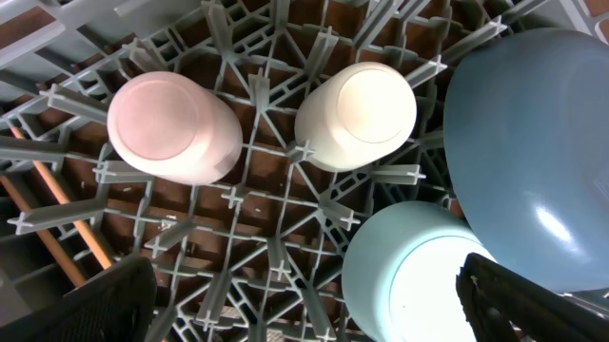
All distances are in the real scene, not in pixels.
### Judging from the image, how far is point (495,63) from point (93,142)? Roughly is fine.
319 mm or so.

### Could you estimate how far point (108,151) is from the camera? Roughly is fine.
Roughly 248 mm from the viewpoint.

### Figure out whether point (162,110) or point (26,303) is nearer the camera.
Should be point (162,110).

### Checking: how far is point (495,63) from my camera right now? Roughly is fine.
207 mm or so.

### What's the z-distance of point (93,142) from the camera? Roughly is fine.
I'd estimate 264 mm.

### How much distance separates the camera from point (69,71)? Roughly is fine.
I'd estimate 242 mm.

### depth of point (62,222)
Roughly is fine.
Maybe 203 mm.

### Any idea how far point (162,110) is from point (69,71)? Roughly is fine.
Roughly 141 mm.

